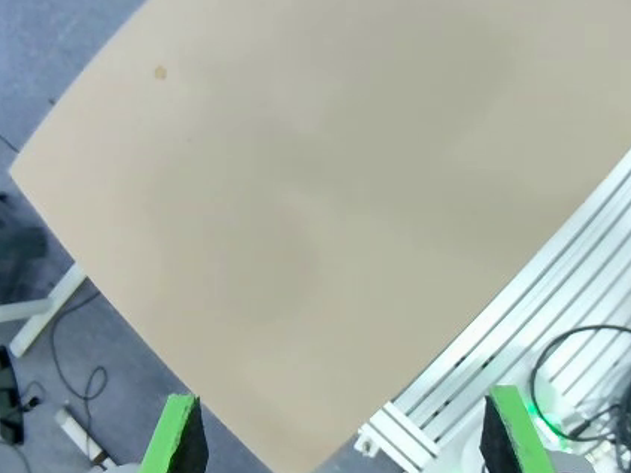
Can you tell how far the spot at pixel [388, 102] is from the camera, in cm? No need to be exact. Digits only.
63
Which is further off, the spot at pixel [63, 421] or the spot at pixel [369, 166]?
spot at pixel [63, 421]
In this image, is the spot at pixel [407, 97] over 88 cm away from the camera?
Nope.
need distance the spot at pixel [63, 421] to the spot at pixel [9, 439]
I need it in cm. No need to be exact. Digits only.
29
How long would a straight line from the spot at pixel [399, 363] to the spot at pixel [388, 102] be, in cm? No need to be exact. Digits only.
31
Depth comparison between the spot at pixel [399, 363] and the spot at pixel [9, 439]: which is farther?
spot at pixel [9, 439]
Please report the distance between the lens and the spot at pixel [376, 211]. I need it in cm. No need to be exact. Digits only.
63
